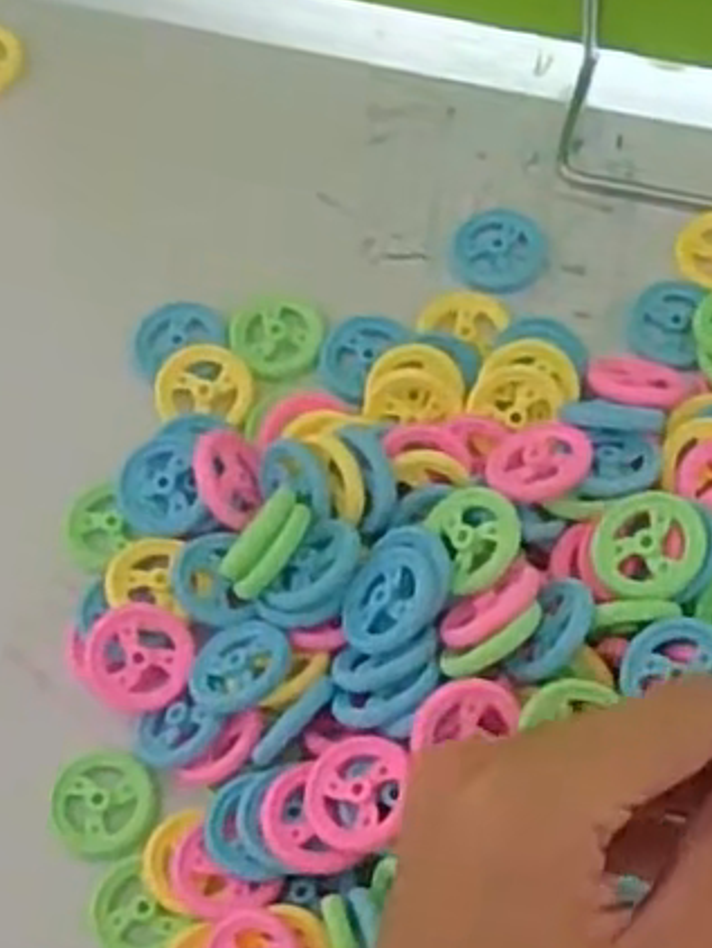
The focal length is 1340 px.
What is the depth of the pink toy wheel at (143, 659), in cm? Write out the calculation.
Edges: (77, 657), (194, 657)
Actual size ≈ 3.3 cm
Size in pixels = 194 - 77 = 117 px
Distance = focal length × actual size / size in pixels = 1340 × 3.3 / 117 = 37.8 cm
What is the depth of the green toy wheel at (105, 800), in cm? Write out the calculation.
Edges: (107, 750), (107, 865)
Actual size ≈ 3.2 cm
Size in pixels = 865 - 750 = 115 px
Distance = focal length × actual size / size in pixels = 1340 × 3.2 / 115 = 37.3 cm
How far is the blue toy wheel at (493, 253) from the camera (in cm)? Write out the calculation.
Edges: (450, 253), (549, 253)
Actual size ≈ 3.2 cm
Size in pixels = 549 - 450 = 99 px
Distance = focal length × actual size / size in pixels = 1340 × 3.2 / 99 = 43.3 cm
